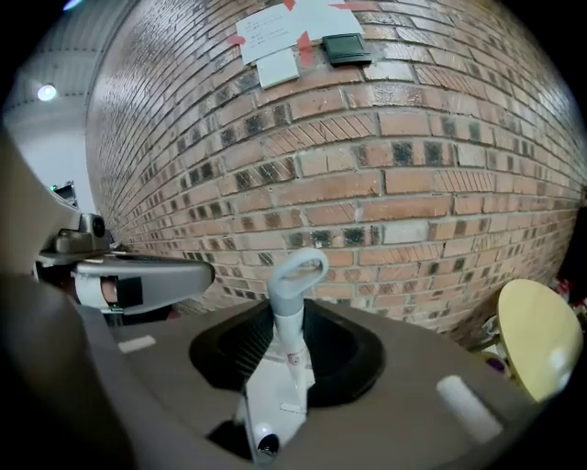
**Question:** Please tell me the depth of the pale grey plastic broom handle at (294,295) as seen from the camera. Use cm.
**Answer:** 8.4 cm

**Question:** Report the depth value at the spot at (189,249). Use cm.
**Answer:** 53.0 cm

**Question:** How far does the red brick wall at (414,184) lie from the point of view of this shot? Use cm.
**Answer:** 23.4 cm

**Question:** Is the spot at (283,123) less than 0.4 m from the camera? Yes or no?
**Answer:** yes

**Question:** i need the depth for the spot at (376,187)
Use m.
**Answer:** 0.263 m

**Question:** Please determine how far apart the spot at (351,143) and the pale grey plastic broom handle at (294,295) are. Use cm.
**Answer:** 29.7 cm

